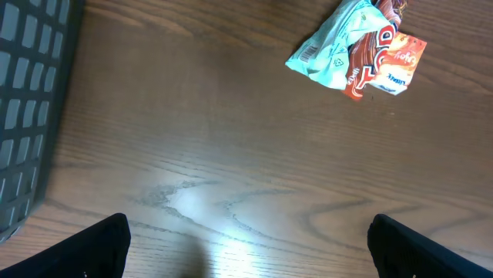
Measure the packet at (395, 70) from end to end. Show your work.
Real span ≈ 7.1 cm
Edges: (386, 90), (412, 37)
Apparent span = √((412 - 386)² + (90 - 37)²) = 59 px
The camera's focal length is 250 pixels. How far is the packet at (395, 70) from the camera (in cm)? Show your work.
Depth = focal length · real span / apparent span = 250 · 7.1 / 59 = 30.1 cm
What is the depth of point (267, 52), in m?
0.328
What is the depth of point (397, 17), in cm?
30.3
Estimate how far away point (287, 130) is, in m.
0.340
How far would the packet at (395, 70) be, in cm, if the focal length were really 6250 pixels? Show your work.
Depth = focal length · real span / apparent span = 6250 · 7.1 / 59 = 752.1 cm
